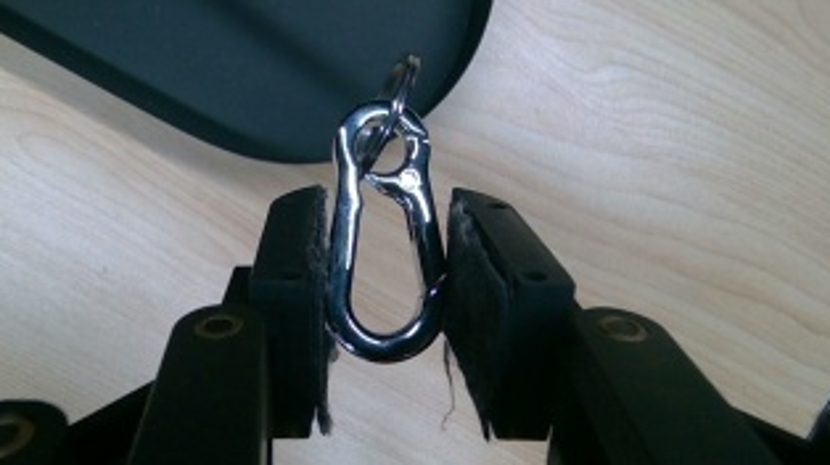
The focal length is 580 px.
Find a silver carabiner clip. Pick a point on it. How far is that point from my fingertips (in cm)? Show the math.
Where the fingertips would meet: at (385, 249), depth ≈ 11.2 cm
Silver carabiner clip: at (347, 326), depth ≈ 9.3 cm
Forward = object depth - fingertip depth = 9.3 - 11.2 = -1.9 cm
Right of the fingertips ≈ -0.8 cm
Down from the fingertips ≈ 1.1 cm
Total distance = sqrt(forward^2 + right^2 + down^2) = sqrt((-1.9)^2 + (-0.8)^2 + 1.1^2) = 2.3 cm
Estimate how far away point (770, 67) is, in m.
0.26
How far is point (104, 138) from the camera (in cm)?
24.2
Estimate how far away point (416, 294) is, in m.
0.25
